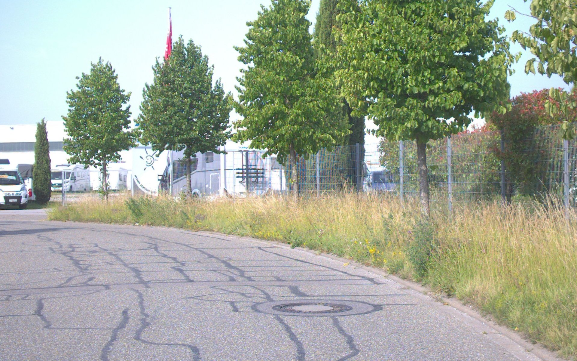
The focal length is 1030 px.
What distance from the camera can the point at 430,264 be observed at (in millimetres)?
12793

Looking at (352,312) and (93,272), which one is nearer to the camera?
(352,312)

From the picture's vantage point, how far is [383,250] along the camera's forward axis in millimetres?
15375

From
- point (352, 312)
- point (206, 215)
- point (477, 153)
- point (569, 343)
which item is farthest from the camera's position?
point (206, 215)

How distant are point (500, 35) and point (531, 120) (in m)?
3.04

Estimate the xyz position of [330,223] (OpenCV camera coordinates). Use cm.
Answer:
(84, 90, 1984)

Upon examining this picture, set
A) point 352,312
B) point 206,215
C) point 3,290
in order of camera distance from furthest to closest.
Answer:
1. point 206,215
2. point 3,290
3. point 352,312

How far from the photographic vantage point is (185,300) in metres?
11.8

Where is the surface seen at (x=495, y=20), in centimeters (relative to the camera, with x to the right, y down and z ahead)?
(308, -229, 1515)

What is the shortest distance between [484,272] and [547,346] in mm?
3057

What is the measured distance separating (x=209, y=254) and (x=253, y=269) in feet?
9.16

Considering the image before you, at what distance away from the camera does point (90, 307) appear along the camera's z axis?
36.9ft

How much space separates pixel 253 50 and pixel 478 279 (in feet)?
45.6

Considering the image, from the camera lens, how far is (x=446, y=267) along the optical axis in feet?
40.0

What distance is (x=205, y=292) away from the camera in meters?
12.5

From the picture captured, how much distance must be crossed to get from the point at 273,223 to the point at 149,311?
12.5 metres

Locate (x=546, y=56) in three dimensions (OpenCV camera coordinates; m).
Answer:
(2.30, -1.06, 9.10)

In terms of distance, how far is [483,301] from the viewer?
1062 centimetres

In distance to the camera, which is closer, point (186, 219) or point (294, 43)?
point (294, 43)

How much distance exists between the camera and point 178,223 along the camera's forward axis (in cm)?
2944

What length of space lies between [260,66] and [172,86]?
761 cm

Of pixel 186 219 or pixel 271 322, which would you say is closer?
pixel 271 322

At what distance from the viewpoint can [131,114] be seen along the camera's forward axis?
37219mm
